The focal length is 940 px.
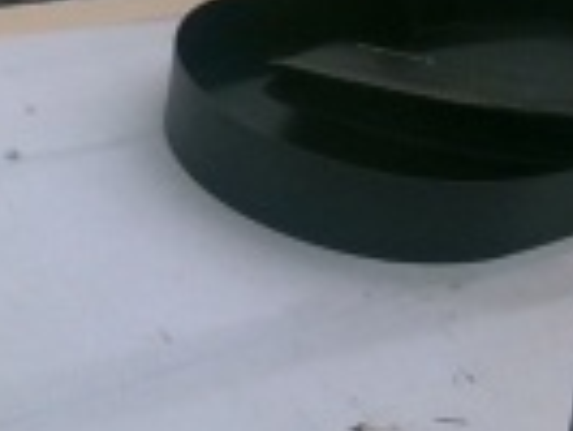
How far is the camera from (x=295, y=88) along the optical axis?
0.328m

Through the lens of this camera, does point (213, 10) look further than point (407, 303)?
Yes

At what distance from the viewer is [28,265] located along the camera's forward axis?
0.263 metres

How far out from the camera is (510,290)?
0.296m

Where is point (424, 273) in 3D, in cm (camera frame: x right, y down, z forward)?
(4.1, 1.8, 29.5)

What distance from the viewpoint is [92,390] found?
0.226 m

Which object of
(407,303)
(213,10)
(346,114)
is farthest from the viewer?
(213,10)

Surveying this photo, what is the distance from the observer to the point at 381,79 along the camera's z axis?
32.4 centimetres

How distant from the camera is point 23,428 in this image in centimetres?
21.2

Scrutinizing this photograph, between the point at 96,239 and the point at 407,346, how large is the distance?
9.6 cm

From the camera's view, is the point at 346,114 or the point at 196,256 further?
the point at 346,114

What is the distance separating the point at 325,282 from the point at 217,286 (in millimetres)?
33

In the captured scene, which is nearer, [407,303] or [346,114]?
[407,303]

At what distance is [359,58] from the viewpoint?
358mm

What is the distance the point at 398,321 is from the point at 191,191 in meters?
0.084

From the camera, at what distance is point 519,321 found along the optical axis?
0.927ft

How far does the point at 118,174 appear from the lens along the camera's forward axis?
313 mm

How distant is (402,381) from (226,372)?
0.047 meters

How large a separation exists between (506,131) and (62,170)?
144 mm

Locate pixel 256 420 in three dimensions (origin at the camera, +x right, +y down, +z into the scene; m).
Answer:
(-0.008, 0.051, 0.228)

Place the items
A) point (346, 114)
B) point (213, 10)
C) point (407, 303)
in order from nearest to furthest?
point (407, 303), point (346, 114), point (213, 10)

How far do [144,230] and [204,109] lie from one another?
4.4 cm

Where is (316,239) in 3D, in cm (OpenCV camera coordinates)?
(0.9, 0.8, 29.6)
